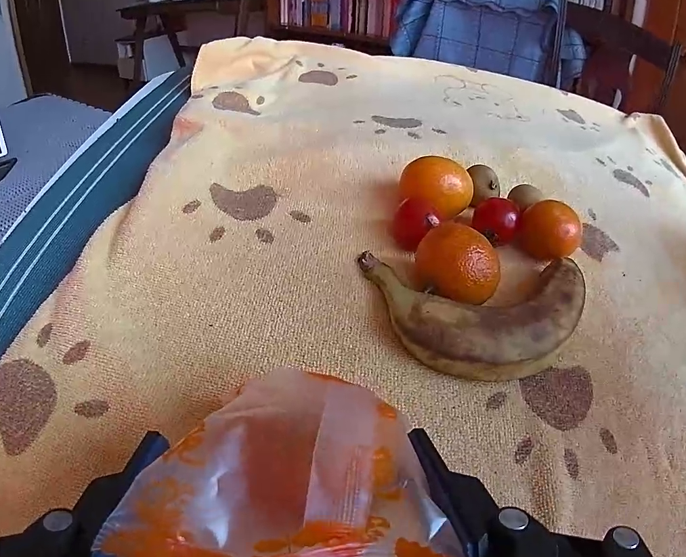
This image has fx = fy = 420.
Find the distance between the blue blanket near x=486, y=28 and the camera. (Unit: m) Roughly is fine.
1.13m
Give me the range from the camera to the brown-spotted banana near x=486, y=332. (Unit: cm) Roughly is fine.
16cm
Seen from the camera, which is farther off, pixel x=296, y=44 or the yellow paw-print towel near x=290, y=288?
pixel x=296, y=44
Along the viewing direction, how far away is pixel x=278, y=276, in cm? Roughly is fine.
20cm
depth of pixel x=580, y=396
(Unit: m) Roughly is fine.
0.17m
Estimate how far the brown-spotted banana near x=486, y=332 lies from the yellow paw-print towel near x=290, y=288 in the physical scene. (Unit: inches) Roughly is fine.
4in
